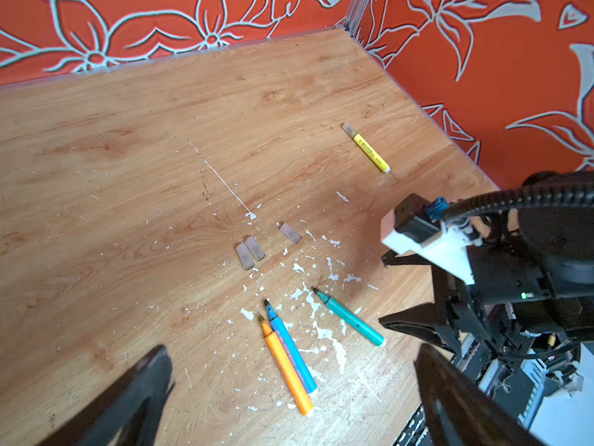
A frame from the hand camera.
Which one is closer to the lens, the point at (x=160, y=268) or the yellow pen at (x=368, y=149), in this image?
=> The point at (x=160, y=268)
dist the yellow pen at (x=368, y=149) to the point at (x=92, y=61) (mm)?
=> About 550 millimeters
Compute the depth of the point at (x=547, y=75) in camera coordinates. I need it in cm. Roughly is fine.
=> About 52 centimeters
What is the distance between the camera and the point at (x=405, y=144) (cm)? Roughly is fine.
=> About 58 centimeters
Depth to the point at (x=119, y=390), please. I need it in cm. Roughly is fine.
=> About 7 centimeters
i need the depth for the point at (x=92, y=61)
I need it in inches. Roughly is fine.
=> About 17 inches
